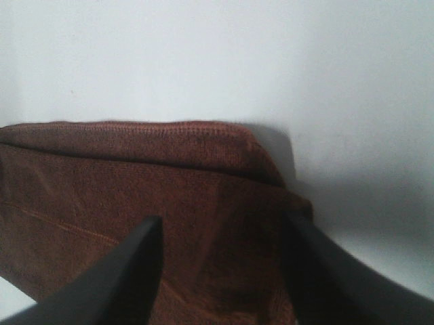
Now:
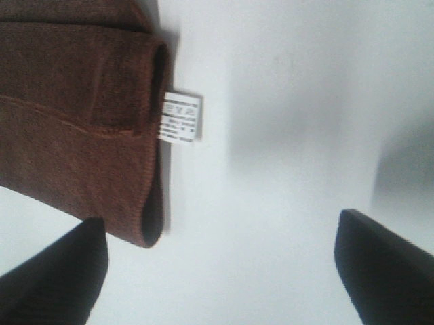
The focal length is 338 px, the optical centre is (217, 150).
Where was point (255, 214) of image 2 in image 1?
out of view
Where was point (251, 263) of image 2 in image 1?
out of view
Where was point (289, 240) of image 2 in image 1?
out of view
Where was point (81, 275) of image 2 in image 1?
on the gripper
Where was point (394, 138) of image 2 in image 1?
out of view
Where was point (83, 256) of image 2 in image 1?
on the gripper
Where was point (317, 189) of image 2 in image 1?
out of view
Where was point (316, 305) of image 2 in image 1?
out of view
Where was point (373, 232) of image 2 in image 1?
on the gripper
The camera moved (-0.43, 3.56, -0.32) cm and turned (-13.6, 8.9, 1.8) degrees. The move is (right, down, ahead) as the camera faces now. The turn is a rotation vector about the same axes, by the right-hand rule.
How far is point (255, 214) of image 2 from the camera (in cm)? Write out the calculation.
Same point in image 1: out of view, so can't triangulate
Estimated depth: about 17.9 cm
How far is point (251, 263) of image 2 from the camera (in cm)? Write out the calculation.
Same point in image 1: out of view, so can't triangulate
Estimated depth: about 19.1 cm
